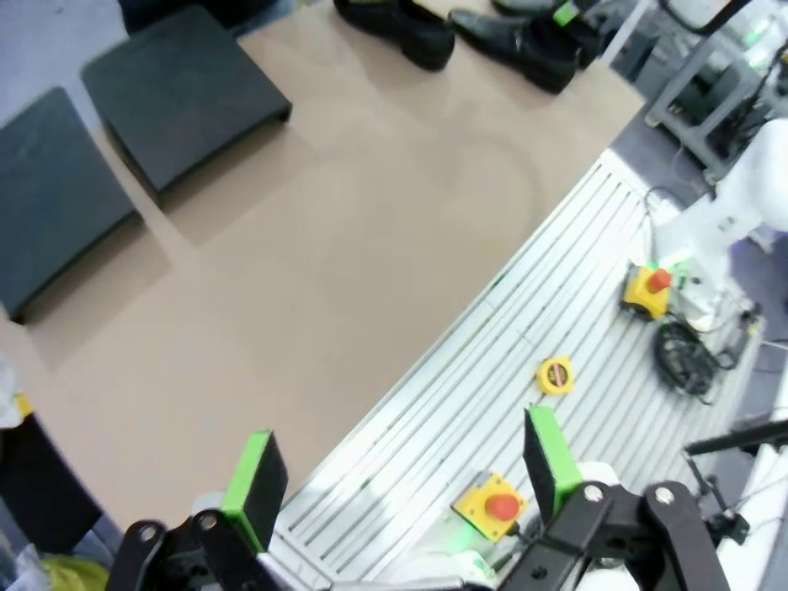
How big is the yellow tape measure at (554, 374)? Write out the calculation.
Actual size ≈ 6.0 cm
Edges: (553, 357), (556, 394)
Size in the image = sqrt((556 - 553)^2 + (394 - 357)^2) = 37 px
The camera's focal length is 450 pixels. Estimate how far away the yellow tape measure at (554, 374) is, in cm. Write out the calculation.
Depth = focal length * actual size / size in the image = 450 * 6.0 / 37 = 73.0 cm
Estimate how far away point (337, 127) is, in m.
0.626
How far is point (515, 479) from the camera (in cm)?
63.8
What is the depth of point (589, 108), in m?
0.758
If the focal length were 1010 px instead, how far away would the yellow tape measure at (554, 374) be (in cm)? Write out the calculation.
Depth = focal length * actual size / size in the image = 1010 * 6.0 / 37 = 163.8 cm
